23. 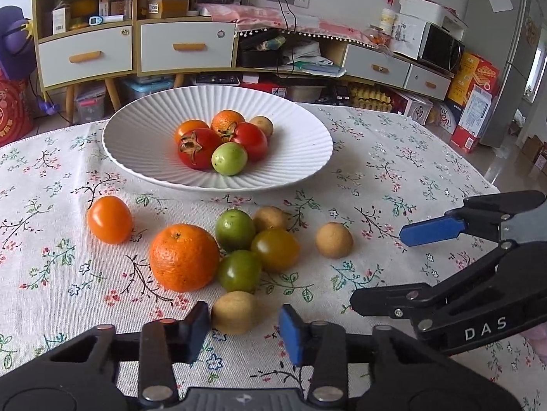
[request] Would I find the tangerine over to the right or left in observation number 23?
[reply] left
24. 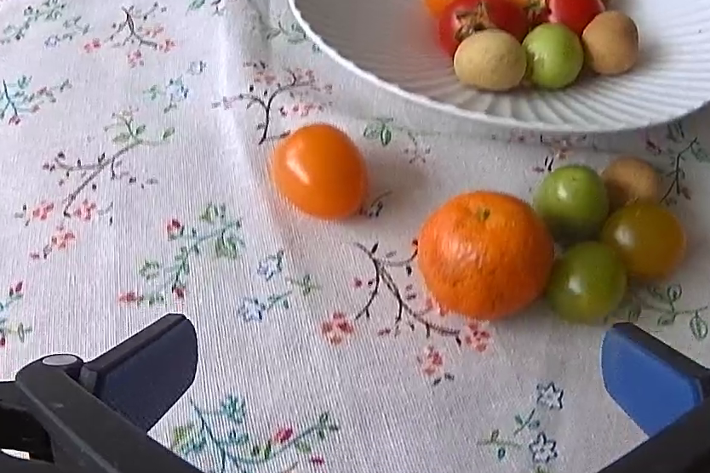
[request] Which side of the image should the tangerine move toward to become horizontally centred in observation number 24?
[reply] left
